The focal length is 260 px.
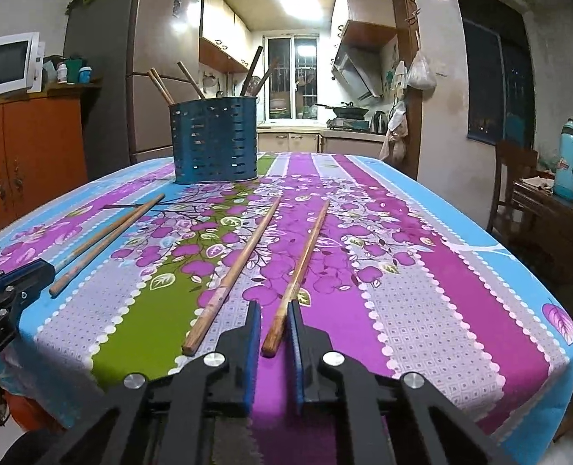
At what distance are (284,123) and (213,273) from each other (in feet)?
11.938

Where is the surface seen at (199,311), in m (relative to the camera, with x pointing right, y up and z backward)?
(-0.048, -0.043, -0.133)

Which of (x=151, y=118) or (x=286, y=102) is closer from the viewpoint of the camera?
(x=151, y=118)

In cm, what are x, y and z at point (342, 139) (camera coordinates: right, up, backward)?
(38.1, 63.7, -166.7)

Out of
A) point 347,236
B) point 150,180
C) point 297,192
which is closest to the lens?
point 347,236

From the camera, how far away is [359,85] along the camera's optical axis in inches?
89.34

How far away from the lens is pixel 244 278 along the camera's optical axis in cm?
16.4

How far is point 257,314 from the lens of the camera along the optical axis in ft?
0.364

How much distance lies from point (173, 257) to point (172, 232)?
0.051 metres

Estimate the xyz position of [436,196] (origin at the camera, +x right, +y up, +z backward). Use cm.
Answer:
(24.9, 6.3, -37.7)

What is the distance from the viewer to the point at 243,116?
36.9cm

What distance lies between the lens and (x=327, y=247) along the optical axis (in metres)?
0.206

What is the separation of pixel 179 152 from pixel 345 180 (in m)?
0.282

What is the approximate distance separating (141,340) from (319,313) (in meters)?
0.095

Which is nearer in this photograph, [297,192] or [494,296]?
[494,296]

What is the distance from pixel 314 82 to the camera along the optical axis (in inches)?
129.59

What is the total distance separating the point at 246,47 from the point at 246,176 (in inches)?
133.28

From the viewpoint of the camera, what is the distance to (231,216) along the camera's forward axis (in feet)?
0.870

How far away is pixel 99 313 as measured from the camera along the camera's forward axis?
122 mm

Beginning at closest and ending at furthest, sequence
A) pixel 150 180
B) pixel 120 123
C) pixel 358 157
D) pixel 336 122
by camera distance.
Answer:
pixel 150 180
pixel 358 157
pixel 120 123
pixel 336 122

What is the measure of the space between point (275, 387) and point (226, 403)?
0.119ft

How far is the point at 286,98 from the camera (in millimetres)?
3406

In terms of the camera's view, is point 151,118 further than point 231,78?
No
